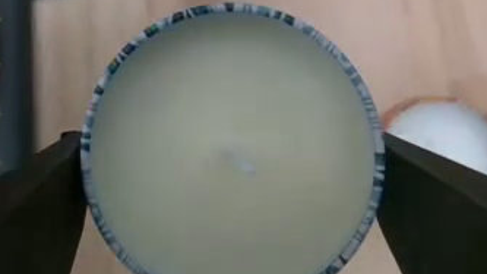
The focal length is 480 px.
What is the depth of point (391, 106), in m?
0.259
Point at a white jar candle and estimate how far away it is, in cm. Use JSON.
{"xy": [233, 148], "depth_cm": 9.3}
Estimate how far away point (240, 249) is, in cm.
9.2
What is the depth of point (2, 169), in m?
0.150
